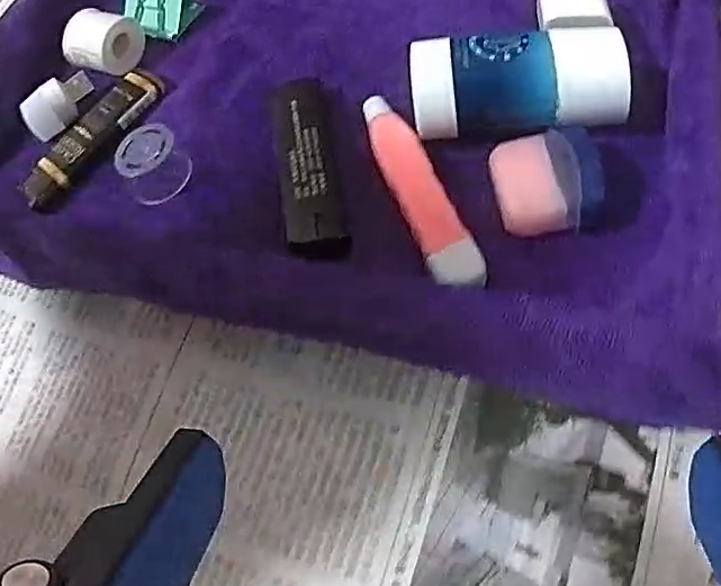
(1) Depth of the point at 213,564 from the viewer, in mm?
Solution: 196 millimetres.
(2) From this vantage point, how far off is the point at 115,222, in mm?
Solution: 263 millimetres.
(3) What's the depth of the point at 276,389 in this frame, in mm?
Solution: 220 millimetres.
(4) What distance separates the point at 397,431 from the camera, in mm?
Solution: 206 millimetres.
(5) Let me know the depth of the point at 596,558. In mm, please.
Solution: 174 millimetres.
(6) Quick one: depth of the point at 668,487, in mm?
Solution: 178 millimetres.
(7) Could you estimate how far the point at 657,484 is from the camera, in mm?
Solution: 179 millimetres.
